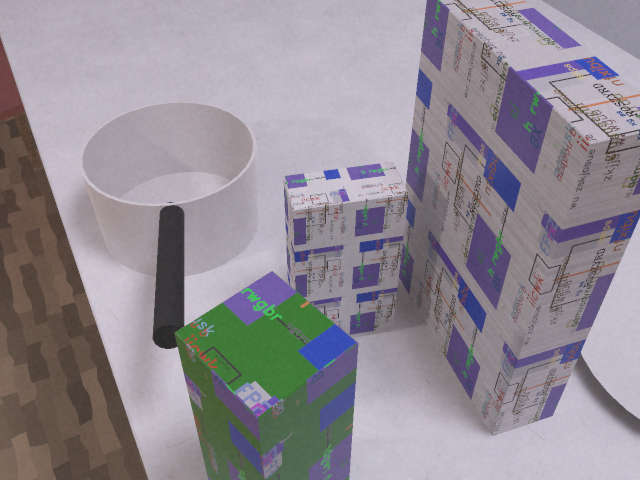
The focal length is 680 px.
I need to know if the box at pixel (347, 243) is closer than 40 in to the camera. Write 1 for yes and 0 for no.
1
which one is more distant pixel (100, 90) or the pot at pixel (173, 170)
Pixel (100, 90).
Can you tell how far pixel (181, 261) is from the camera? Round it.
21 in.
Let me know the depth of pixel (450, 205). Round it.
21 in.
